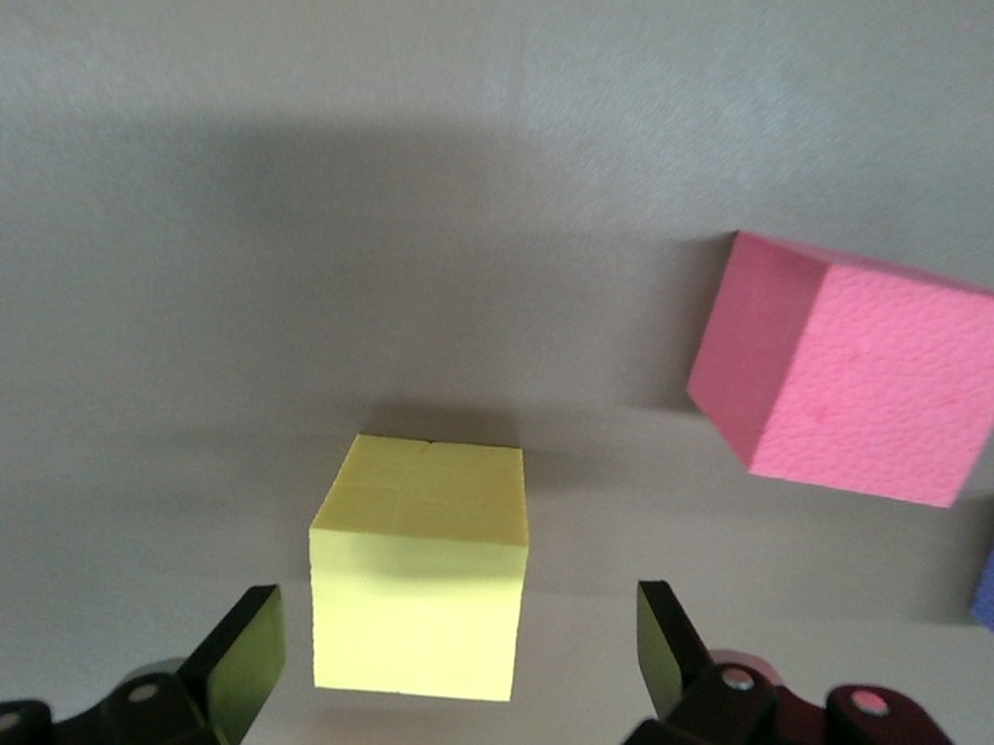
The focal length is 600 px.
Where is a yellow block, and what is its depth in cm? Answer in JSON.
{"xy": [420, 567], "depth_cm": 17.1}
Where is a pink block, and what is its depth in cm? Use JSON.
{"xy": [845, 370], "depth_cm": 15.3}
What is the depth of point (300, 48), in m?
0.178
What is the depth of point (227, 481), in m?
0.229
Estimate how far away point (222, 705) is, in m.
0.116
